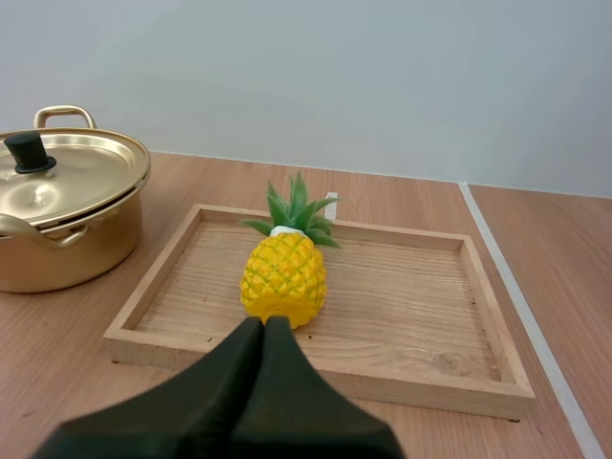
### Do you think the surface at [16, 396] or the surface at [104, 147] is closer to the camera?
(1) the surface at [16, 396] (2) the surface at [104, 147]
1

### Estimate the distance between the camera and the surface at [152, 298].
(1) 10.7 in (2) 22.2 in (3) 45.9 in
1

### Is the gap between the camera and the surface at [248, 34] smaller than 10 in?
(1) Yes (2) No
2

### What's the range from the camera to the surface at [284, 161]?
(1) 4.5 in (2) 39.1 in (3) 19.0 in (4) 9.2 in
3

